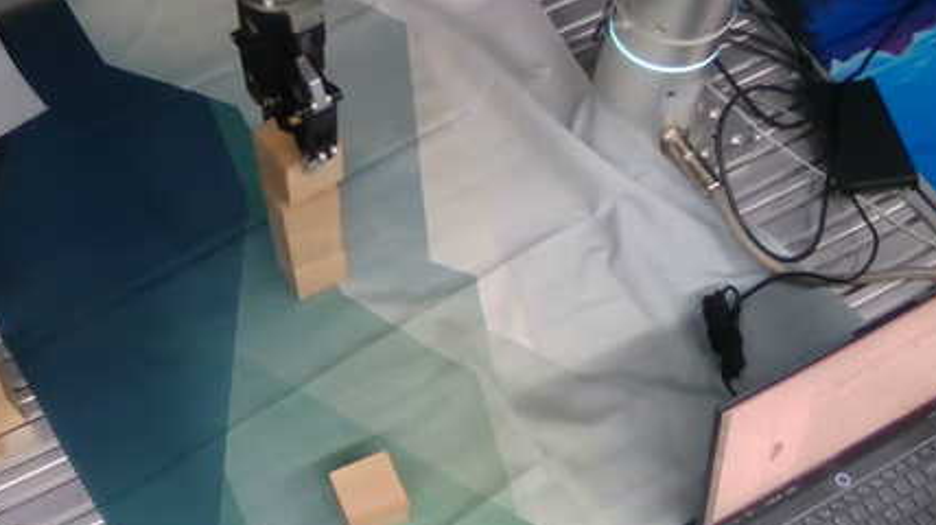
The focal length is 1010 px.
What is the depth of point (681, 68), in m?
1.079
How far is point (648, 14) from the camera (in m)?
1.025
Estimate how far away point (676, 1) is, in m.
0.995
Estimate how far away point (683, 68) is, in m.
1.080
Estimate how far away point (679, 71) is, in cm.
108.1
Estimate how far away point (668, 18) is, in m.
1.017
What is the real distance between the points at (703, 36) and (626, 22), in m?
0.079
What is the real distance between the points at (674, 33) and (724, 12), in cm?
5.4
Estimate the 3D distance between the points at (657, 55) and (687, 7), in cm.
7.3
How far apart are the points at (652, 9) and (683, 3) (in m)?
0.033
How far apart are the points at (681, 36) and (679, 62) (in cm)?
4.0
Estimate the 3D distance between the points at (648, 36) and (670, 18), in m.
0.035
